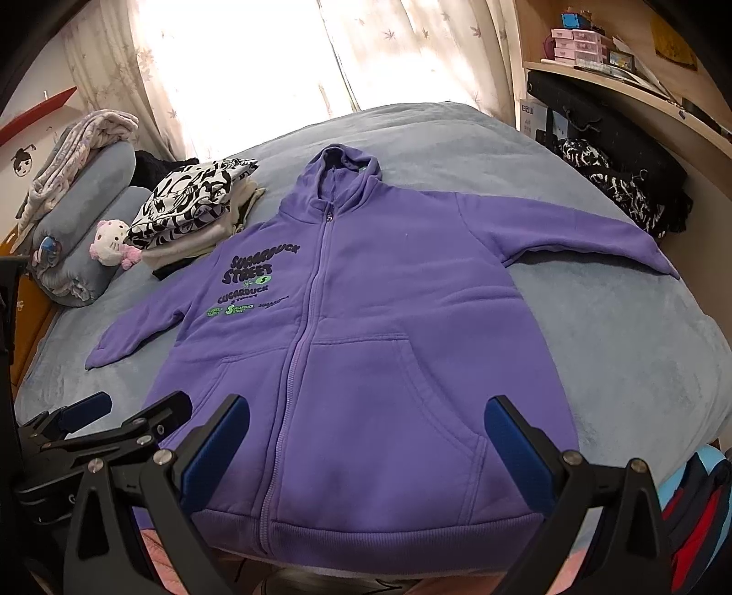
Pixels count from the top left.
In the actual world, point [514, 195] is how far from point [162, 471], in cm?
57.0
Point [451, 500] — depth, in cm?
15.8
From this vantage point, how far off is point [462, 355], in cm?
25.2
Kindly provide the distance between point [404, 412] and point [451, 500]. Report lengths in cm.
8.6
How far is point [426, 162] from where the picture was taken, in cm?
58.5
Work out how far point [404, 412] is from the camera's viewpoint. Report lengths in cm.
22.5
